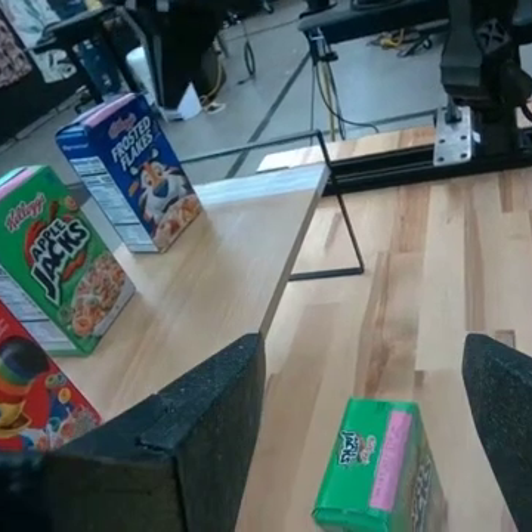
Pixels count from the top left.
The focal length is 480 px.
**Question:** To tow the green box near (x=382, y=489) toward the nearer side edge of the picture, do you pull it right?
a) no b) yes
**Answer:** b

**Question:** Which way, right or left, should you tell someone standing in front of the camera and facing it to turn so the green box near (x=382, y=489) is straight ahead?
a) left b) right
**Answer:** a

